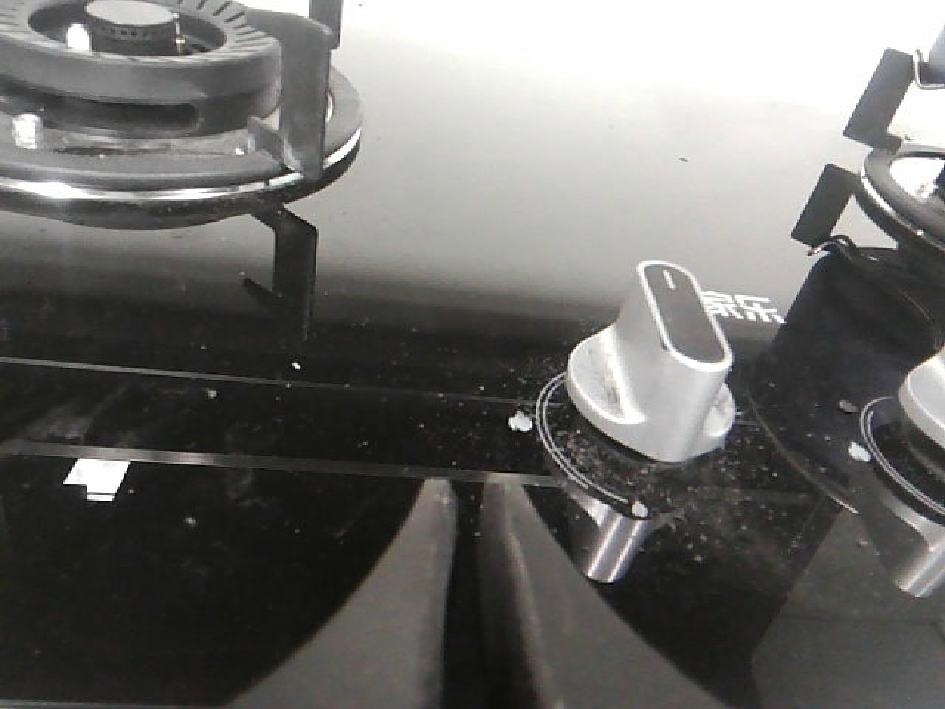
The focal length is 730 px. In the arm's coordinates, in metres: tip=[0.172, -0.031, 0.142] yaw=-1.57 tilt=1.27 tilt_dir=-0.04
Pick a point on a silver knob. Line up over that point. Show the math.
Silver knob: pixel (647, 377)
Spot straight below the gripper: (437, 645)
Offset right in the image ~ 0.043 m
Offset up in the image ~ 0.056 m
Image right, in the arm's axes = (cos(yaw), sin(yaw)) = (cos(-1.57), sin(-1.57)) = (0.001, -1.000)
Image up, in the arm's axes = (-sin(yaw), cos(yaw)) = (1.000, 0.001)
Move = offset right * image right + offset up * image up = 0.043 * (0.001, -1.000) + 0.056 * (1.000, 0.001) = (0.056, -0.043) m
Target = tip + move = (0.172, -0.031) + (0.056, -0.043) = (0.228, -0.074) m
Length of the move = sqrt(0.056**2 + (-0.043)**2) = 0.071 m
Lined up already (within 0.02 m)? 0.071 >= 0.02, so no
